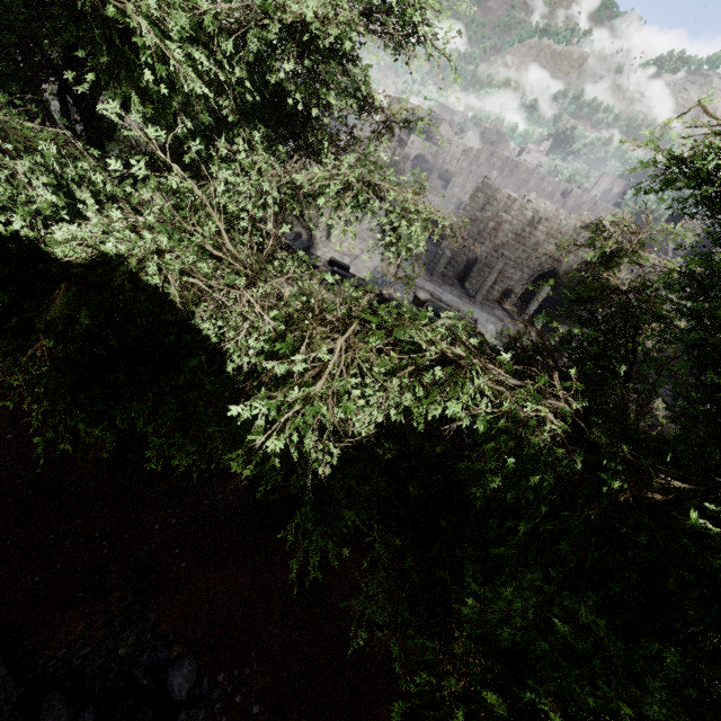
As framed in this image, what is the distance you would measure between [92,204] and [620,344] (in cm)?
802

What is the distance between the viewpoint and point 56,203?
4.78 m

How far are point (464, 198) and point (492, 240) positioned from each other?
5035cm

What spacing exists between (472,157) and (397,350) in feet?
248

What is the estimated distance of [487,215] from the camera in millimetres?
25766

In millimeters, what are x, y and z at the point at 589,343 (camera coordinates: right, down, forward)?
(3595, -274, 5652)

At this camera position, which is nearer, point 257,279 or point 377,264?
point 257,279

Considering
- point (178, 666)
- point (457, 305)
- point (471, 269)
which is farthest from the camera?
point (471, 269)

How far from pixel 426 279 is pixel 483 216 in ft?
20.2

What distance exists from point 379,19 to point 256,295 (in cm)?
443

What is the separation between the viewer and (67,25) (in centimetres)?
401

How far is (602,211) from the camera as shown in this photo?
204ft

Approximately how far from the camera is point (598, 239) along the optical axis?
5.53m

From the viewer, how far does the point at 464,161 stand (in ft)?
220

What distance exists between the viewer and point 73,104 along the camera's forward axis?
6.66 metres

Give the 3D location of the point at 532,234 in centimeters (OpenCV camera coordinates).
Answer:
(1215, -889, 2550)

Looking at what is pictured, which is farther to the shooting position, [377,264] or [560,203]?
[560,203]

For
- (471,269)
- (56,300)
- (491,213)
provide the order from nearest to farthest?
(56,300) < (491,213) < (471,269)

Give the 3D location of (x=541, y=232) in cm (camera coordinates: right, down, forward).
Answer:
(1267, -896, 2527)

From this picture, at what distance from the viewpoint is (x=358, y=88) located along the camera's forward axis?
26.9 feet

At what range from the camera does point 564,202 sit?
208 ft

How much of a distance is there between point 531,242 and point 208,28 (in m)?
25.7

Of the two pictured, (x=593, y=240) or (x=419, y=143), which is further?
(x=419, y=143)
